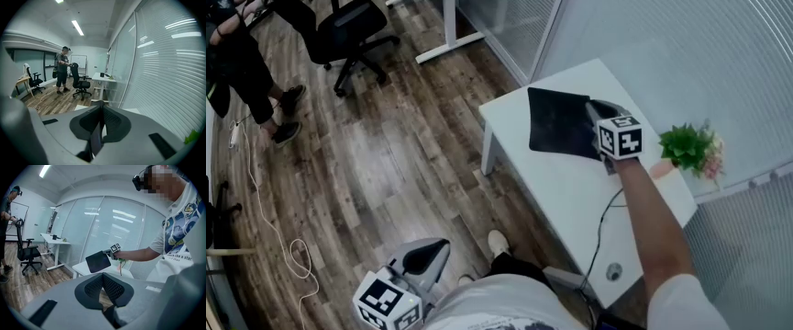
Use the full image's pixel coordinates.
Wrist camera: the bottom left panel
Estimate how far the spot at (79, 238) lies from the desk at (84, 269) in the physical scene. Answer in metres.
0.919
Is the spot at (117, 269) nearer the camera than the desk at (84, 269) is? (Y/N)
N
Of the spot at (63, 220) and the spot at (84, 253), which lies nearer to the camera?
spot at (84, 253)
